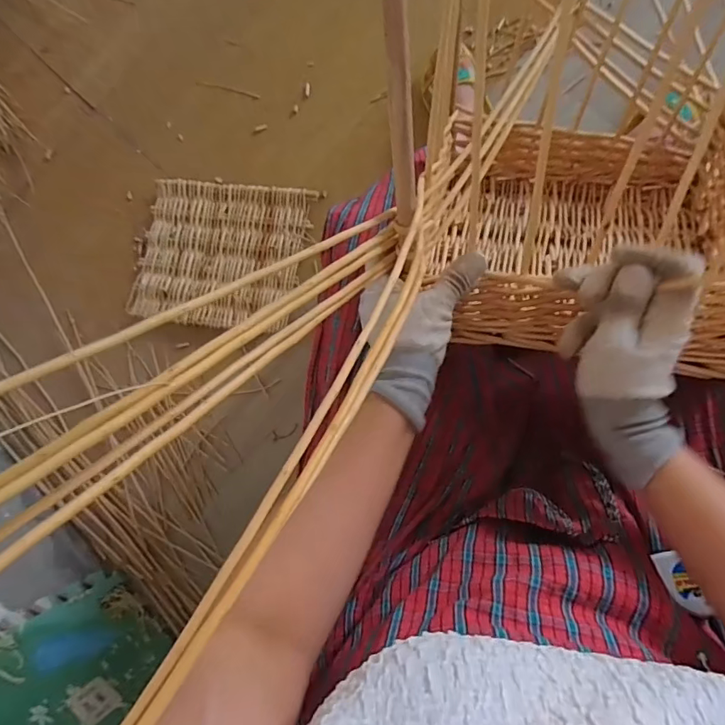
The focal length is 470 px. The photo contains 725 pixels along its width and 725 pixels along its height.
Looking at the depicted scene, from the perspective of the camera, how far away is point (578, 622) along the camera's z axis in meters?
0.324

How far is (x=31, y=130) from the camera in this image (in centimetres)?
94.8

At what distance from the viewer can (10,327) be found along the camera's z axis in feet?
3.024

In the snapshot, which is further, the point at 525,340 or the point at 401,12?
the point at 525,340

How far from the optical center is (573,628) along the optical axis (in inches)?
12.61

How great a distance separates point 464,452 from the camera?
0.458 m

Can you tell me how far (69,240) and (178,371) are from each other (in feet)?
2.874

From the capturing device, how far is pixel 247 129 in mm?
899

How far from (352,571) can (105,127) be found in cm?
100.3

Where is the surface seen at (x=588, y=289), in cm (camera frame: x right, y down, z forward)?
(17.0, -5.5, 35.5)

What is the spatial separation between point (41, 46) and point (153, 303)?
2.059 ft

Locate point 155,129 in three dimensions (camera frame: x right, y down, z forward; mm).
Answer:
(-406, -456, 925)

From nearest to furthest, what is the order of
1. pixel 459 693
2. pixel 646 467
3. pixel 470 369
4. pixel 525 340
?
1. pixel 459 693
2. pixel 646 467
3. pixel 525 340
4. pixel 470 369

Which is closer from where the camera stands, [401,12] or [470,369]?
[401,12]

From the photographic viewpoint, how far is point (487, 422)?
49.4cm

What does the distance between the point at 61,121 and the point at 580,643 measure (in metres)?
1.201

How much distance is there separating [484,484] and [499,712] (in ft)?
0.892

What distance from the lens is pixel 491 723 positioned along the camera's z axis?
7.51 inches

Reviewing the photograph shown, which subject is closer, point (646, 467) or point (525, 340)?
point (646, 467)

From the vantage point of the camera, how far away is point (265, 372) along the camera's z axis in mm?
859

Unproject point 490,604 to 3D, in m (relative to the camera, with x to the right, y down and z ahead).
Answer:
(0.089, 0.168, 0.329)

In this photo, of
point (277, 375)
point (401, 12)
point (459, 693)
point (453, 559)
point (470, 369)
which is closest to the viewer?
point (459, 693)

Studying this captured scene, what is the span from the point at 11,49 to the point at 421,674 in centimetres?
134.5
